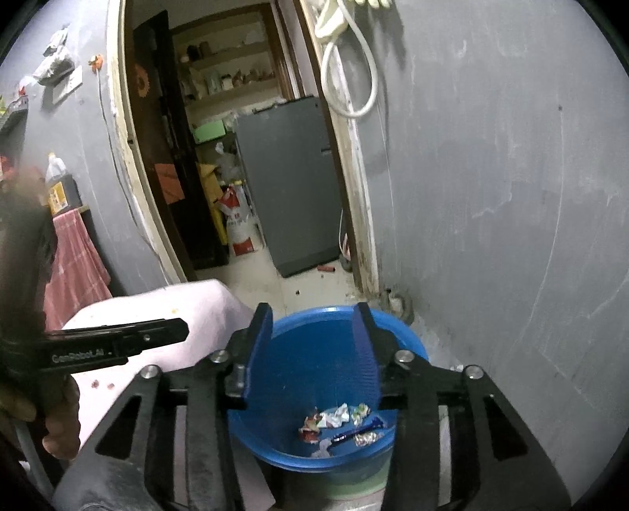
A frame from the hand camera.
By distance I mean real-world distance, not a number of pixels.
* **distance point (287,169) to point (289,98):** 1.005 m
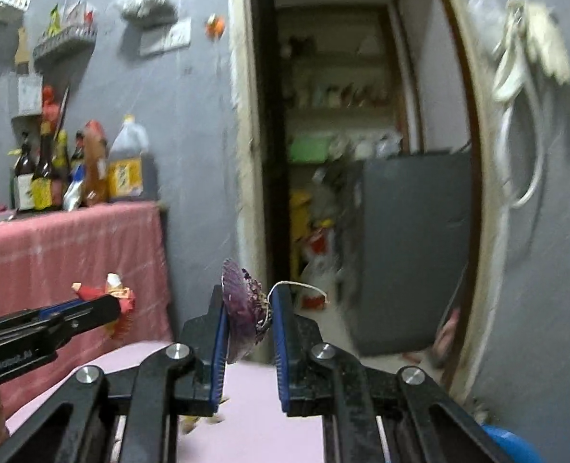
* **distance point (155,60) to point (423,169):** 1.002 m
